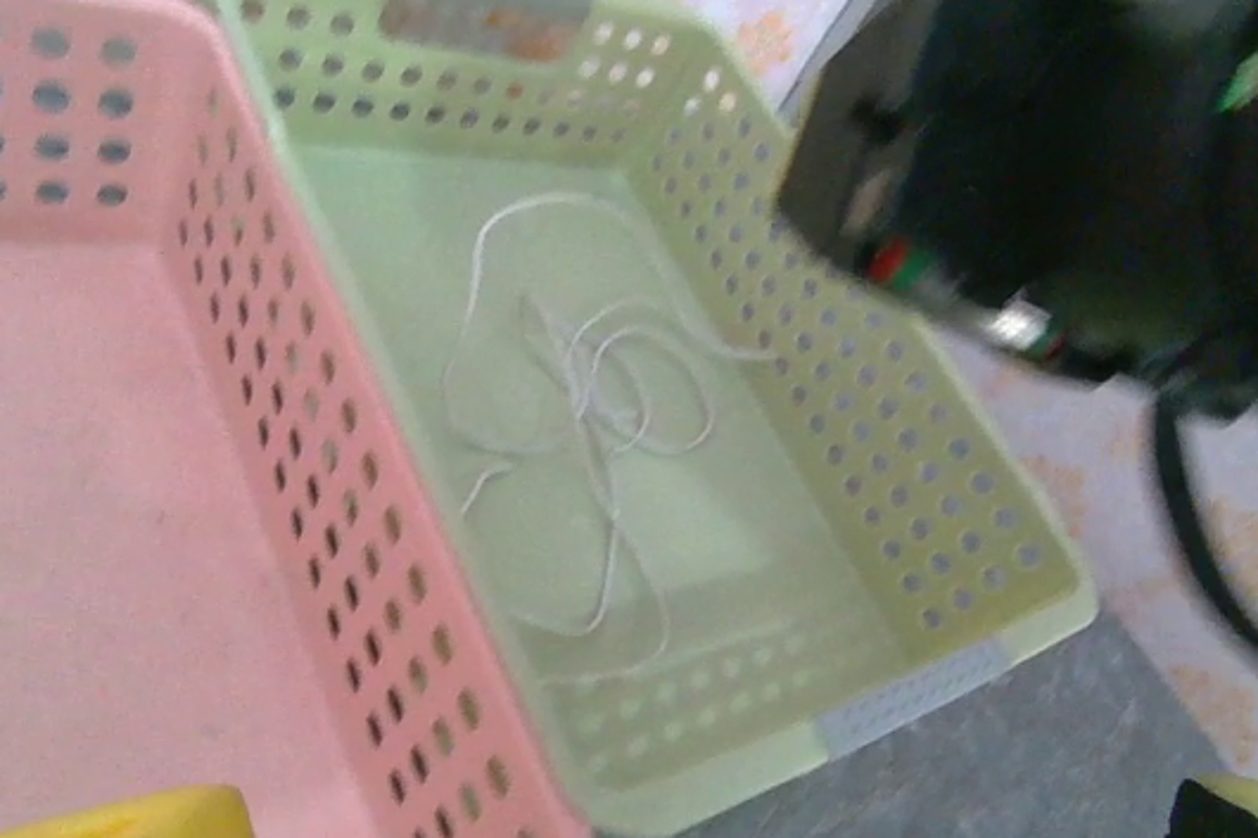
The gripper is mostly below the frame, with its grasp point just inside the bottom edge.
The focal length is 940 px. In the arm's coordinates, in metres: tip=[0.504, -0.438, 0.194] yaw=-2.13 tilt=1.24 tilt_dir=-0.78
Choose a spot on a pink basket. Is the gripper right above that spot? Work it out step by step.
Pink basket: at (89, 528)
Where the gripper would land: below the picture
Offset right in the picture ≈ -0.088 m
Offset up in the picture ≈ 0.111 m
Picture right, in the arm's axes = (cos(yaw), sin(yaw)) = (cos(-2.13), sin(-2.13)) = (-0.531, -0.848)
Picture up, in the arm's axes = (-sin(yaw), cos(yaw)) = (0.848, -0.531)
Move = offset right · picture right + offset up · picture up = -0.088 · (-0.531, -0.848) + 0.111 · (0.848, -0.531) = (0.141, 0.016) m
Target = tip + move = (0.504, -0.438) + (0.141, 0.016) = (0.645, -0.422) m
Length of the move = √(0.141² + 0.016²) = 0.142 m
Lined up (within 0.02 m)? 0.142 ≥ 0.02, so no
